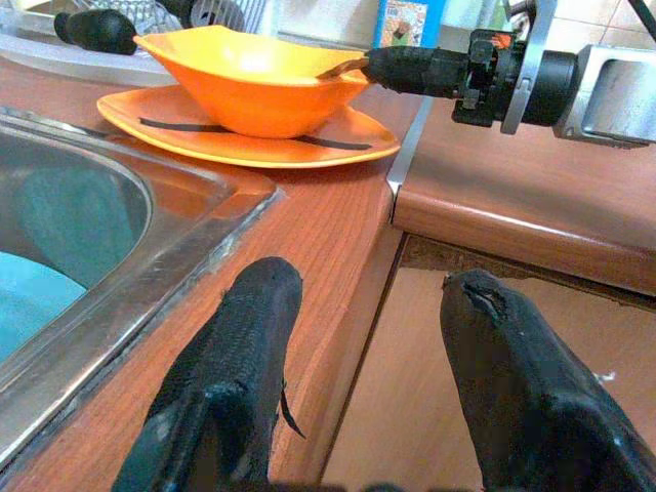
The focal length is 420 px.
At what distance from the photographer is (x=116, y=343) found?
144 mm

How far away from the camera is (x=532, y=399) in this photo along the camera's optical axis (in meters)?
0.062

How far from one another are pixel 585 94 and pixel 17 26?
1.852 feet

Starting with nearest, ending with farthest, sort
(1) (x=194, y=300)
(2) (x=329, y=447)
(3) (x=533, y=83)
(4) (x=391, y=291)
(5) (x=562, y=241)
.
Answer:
(1) (x=194, y=300)
(3) (x=533, y=83)
(5) (x=562, y=241)
(4) (x=391, y=291)
(2) (x=329, y=447)

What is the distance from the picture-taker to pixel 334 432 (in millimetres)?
530

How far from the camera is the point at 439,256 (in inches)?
13.85

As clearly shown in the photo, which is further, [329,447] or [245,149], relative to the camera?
[329,447]

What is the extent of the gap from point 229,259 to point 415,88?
18.2 cm

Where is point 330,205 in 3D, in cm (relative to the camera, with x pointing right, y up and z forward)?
(-0.1, 2.8, 26.9)

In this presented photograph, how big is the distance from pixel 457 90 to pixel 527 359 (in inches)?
9.86

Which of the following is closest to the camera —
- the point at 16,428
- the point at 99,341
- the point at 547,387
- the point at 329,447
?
the point at 547,387

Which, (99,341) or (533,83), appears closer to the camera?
(99,341)

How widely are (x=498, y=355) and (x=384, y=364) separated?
391mm

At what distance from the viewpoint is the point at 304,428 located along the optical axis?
14.2 centimetres

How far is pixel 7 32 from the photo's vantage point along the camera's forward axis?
1.464 feet

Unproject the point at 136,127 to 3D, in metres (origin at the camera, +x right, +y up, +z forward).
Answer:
(-0.134, 0.083, 0.281)

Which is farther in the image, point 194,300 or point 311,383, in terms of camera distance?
point 194,300

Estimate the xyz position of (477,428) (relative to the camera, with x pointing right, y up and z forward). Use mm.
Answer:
(28, -35, 80)

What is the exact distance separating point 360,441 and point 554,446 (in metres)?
0.512

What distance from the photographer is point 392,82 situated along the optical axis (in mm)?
289

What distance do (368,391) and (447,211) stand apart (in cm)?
25.4

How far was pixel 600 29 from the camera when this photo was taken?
70.3 cm

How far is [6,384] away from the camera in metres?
0.126
